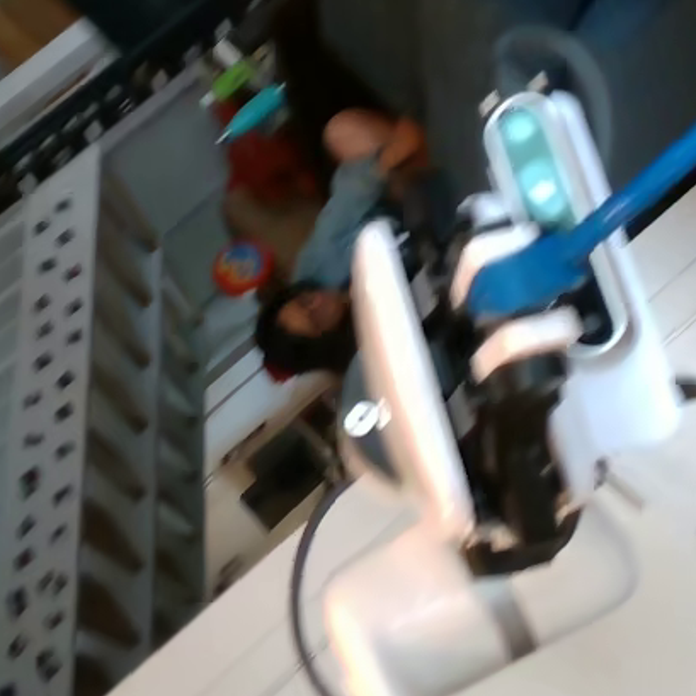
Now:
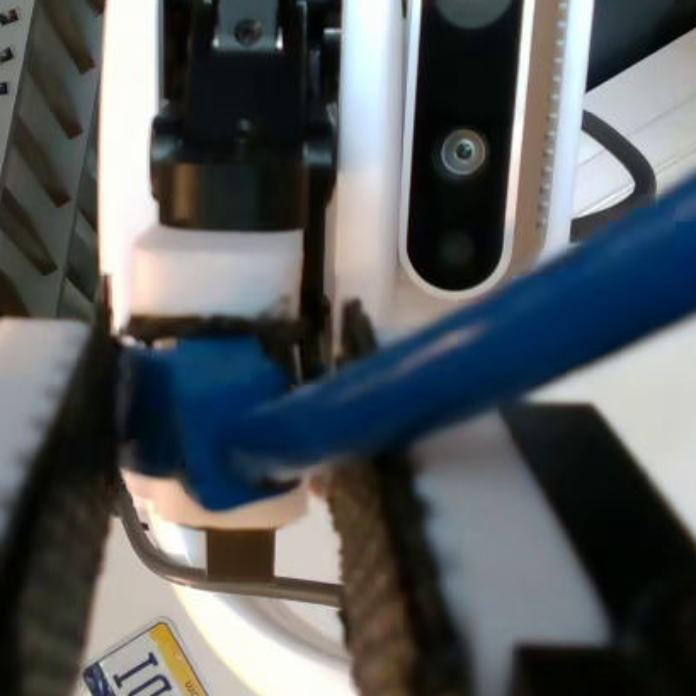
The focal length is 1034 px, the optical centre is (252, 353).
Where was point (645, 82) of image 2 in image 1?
[671, 229]
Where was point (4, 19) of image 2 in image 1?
[68, 274]
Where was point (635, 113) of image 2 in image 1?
[668, 257]
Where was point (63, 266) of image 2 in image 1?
[152, 489]
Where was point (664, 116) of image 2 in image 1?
out of view
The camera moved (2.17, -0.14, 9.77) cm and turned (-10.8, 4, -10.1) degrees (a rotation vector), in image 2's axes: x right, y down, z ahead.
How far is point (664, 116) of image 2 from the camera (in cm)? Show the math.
In image 1: out of view, so can't triangulate
Depth ≈ 124.4 cm
